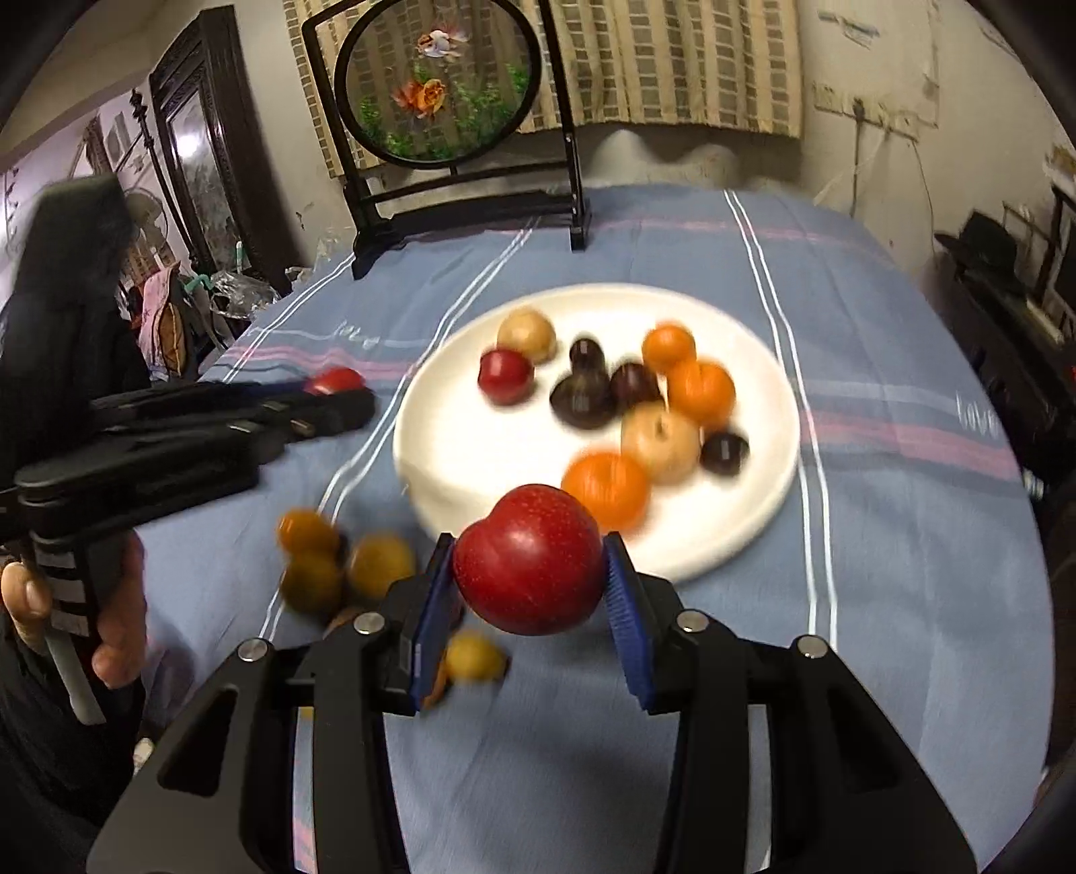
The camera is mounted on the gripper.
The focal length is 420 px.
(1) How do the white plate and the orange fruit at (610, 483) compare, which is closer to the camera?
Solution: The orange fruit.
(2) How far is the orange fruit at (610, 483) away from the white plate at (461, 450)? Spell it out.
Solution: Five inches.
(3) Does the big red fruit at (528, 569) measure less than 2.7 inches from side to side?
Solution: Yes.
